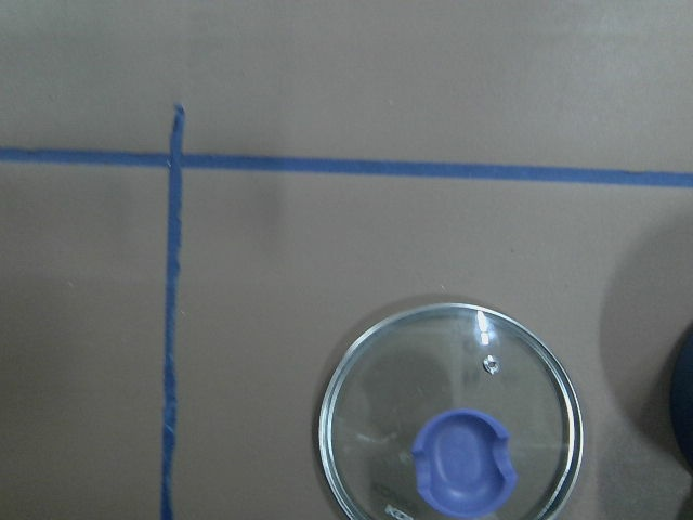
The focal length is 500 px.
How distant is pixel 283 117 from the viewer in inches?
13.47

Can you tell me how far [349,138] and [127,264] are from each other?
17.6cm

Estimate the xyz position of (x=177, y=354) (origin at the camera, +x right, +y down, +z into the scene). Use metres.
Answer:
(-0.117, 0.063, 0.348)

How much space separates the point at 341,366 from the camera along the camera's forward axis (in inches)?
13.44

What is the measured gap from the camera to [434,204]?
13.41 inches

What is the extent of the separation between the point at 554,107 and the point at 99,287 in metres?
0.333

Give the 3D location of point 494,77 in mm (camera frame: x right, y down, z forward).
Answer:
(99, -124, 337)

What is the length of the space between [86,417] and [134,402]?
0.037 m

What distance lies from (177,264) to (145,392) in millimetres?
91

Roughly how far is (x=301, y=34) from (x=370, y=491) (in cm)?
31.4

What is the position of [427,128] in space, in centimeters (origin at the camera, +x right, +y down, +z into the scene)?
(5.4, -9.1, 33.9)

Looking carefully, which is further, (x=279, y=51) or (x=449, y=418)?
(x=279, y=51)

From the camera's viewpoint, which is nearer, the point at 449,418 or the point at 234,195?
the point at 449,418

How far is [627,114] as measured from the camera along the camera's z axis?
1.100 feet

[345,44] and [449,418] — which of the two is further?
[345,44]

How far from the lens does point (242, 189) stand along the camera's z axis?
344 millimetres

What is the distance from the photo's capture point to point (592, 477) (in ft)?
1.118

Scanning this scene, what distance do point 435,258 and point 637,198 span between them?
0.140 m

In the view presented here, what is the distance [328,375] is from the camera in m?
0.345

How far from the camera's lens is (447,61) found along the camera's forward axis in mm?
338

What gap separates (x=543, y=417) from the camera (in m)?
0.341
